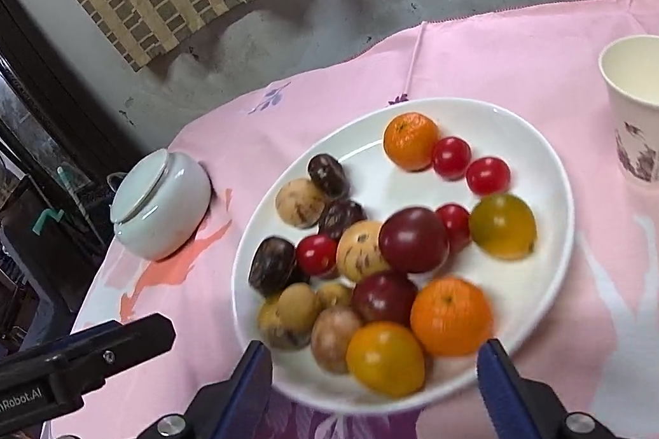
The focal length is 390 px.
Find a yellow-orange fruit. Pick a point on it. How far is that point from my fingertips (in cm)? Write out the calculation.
Where the fingertips would meet: at (380, 356), depth ~ 12.9 cm
Yellow-orange fruit: at (385, 359), depth ~ 18.7 cm
Ahead = object depth - fingertip depth = 18.7 - 12.9 = 5.8 cm
Right of the fingertips ~ 0.3 cm
Down from the fingertips ~ 1.8 cm
Total distance = sqrt(ahead**2 + right**2 + down**2) = sqrt(5.8**2 + 0.3**2 + 1.8**2) = 6.1 cm
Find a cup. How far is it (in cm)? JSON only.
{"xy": [654, 112], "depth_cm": 15.8}
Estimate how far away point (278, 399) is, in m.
0.257
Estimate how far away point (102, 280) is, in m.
0.460
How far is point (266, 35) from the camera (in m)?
0.906
